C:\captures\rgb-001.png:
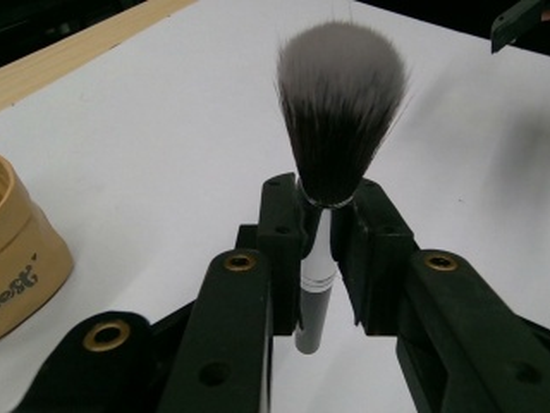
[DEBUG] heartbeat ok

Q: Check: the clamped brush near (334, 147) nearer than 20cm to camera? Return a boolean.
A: True
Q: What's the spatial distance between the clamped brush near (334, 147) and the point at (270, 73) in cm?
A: 34
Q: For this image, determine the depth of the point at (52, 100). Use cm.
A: 35
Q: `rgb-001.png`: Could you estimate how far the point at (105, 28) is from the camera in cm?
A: 48
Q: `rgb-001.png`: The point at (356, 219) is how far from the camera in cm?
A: 9
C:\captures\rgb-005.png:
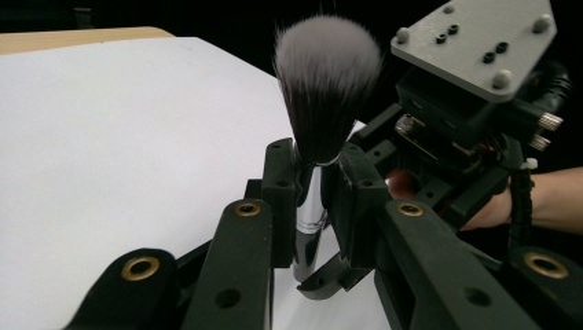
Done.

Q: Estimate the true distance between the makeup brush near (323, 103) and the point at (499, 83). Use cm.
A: 10
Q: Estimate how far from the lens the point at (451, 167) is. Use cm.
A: 16
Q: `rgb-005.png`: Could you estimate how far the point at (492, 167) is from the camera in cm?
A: 16
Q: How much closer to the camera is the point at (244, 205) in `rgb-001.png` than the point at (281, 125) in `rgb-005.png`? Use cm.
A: 13
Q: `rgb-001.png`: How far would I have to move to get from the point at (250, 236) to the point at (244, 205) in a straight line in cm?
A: 18
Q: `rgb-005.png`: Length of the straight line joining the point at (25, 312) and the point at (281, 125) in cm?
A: 31
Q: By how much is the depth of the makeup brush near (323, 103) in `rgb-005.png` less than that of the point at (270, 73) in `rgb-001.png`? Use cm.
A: 32
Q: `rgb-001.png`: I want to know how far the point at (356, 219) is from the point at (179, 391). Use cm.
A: 5
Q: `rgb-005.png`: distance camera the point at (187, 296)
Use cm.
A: 6
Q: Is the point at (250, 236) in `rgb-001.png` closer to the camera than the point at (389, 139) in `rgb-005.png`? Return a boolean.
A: True
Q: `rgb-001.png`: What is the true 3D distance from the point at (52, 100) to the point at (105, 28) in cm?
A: 18
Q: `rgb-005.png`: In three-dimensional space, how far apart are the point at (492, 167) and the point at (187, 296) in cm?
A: 16
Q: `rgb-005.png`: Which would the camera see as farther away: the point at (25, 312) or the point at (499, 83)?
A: point at (25, 312)
